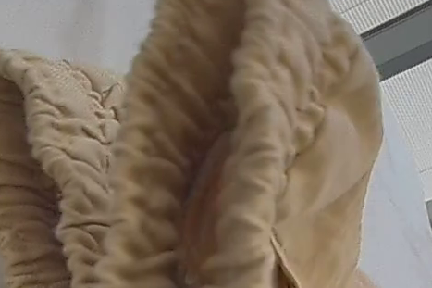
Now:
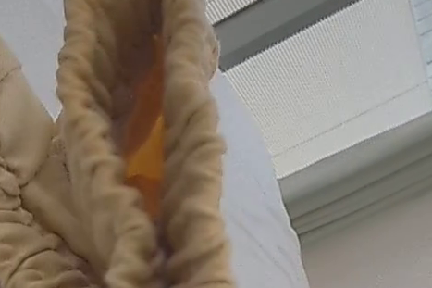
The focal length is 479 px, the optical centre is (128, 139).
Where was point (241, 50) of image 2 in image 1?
[387, 65]
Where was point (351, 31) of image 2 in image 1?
out of view
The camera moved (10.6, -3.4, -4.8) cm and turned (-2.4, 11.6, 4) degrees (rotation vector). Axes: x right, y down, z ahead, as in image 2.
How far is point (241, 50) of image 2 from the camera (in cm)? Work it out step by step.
Match in image 1: (387, 65)
Lens distortion: too large to triangulate
Estimated depth ≈ 150.2 cm
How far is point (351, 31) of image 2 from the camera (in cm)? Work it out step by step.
Match in image 1: out of view, so can't triangulate
Estimated depth ≈ 151.3 cm
